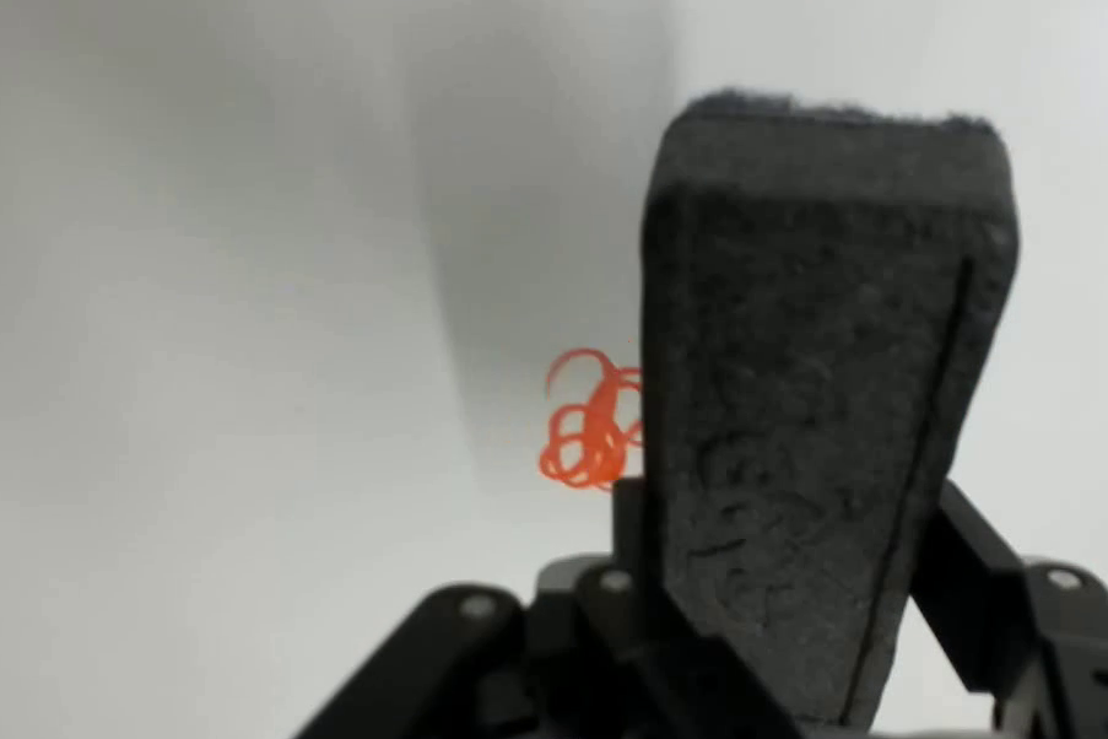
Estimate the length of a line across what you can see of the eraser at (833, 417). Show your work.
Real span ≈ 4.8 cm
Edges: (643, 395), (960, 432)
Span in the image = √((960 − 643)² + (432 − 395)²) = 319 px
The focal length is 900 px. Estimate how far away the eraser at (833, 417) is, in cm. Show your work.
Depth = focal length × real span / span in the image = 900 × 4.8 / 319 = 13.5 cm
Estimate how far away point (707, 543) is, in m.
0.153
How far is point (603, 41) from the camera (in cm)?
23.2
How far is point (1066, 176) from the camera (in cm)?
24.6
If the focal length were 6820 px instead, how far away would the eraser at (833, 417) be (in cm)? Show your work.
Depth = focal length × real span / span in the image = 6820 × 4.8 / 319 = 102.6 cm
